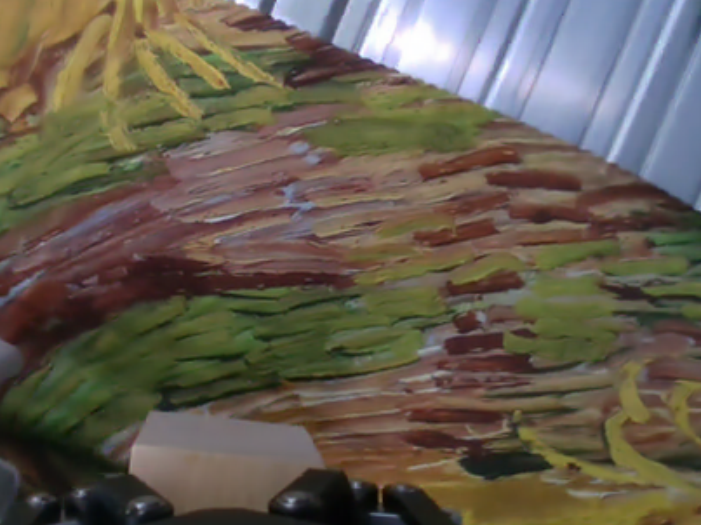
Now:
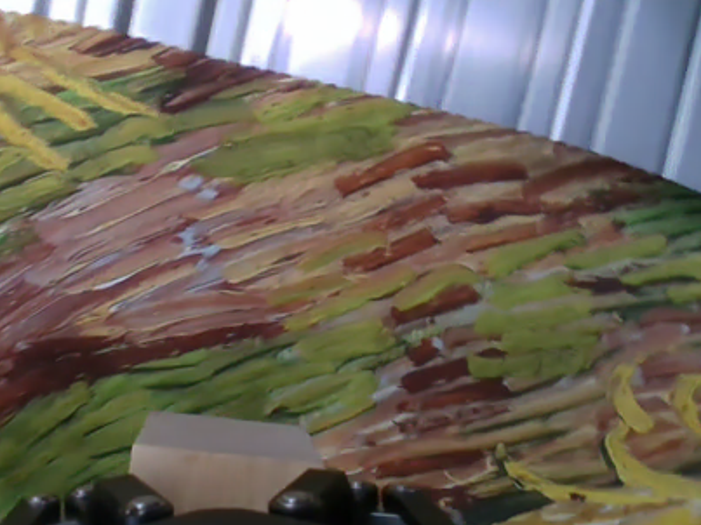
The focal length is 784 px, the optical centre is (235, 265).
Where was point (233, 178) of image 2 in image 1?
[335, 149]
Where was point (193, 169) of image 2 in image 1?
[303, 136]
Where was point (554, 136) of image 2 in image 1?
[609, 158]
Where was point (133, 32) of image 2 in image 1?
[274, 14]
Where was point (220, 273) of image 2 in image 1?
[309, 226]
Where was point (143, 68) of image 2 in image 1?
[277, 46]
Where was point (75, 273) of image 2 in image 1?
[192, 206]
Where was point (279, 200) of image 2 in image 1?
[370, 174]
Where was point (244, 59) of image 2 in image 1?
[362, 52]
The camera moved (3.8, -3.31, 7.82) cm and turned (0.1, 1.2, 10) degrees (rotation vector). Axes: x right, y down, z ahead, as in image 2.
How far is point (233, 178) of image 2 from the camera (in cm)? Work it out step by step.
Match in image 1: (335, 149)
Lens distortion: small
Corrected for the turn = (335, 149) rotated by (-0.1, -1.2, -10) degrees = (297, 137)
Disparity in x = 297 - 233 = 64 px
Pixels from centre = 297 - 235 = 62 px
Depth = (focal length * move right - pixels from centre * move ahead) / disparity = (784 * 3.8 - 62 * 7.82) / 64 = (2979.2 - 484.84) / 64 = 2494.36 / 64 = 39.0 cm
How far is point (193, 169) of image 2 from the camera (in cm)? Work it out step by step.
Match in image 1: (303, 136)
Lens distortion: small
Corrected for the turn = (303, 136) rotated by (-0.1, -1.2, -10) degrees = (263, 129)
Disparity in x = 263 - 193 = 70 px
Pixels from centre = 263 - 235 = 28 px
Depth = (focal length * move right - pixels from centre * move ahead) / disparity = (784 * 3.8 - 28 * 7.82) / 70 = (2979.2 - 218.96) / 70 = 2760.24 / 70 = 39.4 cm
